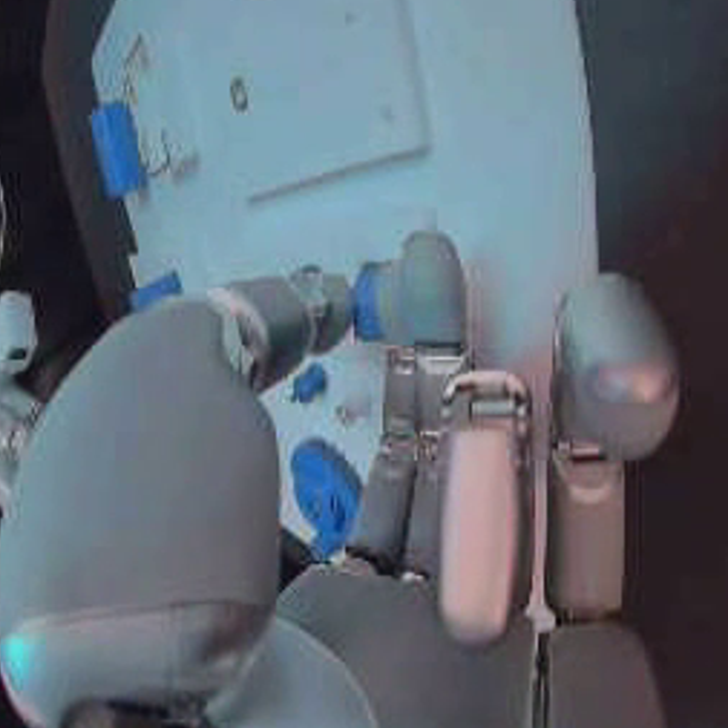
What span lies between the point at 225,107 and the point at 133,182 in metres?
0.14

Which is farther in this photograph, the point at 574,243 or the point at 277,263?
the point at 277,263

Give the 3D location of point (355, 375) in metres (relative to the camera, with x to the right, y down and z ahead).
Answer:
(-0.004, 0.004, 0.185)

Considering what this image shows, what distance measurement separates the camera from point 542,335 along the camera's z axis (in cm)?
12.4

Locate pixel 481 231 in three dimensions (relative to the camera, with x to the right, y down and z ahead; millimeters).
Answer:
(40, -35, 124)

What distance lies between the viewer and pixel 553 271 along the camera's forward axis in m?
0.11

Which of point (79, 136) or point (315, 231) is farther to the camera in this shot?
point (79, 136)

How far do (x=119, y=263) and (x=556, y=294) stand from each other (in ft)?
1.50

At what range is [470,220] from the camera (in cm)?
12.5

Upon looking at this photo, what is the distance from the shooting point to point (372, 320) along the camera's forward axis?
0.13 metres

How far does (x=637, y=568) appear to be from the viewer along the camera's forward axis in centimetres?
13.4

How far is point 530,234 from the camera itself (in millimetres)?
114

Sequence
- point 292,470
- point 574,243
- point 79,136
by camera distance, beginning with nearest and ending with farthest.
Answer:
point 574,243
point 292,470
point 79,136

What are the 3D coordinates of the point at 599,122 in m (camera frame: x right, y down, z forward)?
(0.067, -0.053, 0.090)

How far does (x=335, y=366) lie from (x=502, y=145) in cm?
11.5

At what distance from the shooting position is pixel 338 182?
0.15m

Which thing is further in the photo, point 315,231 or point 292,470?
point 292,470

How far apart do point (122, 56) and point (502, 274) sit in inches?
11.87

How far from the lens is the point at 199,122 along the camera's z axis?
0.19 metres

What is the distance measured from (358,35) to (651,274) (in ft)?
0.37

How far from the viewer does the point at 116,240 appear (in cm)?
37.7

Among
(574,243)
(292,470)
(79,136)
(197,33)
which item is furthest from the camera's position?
(79,136)
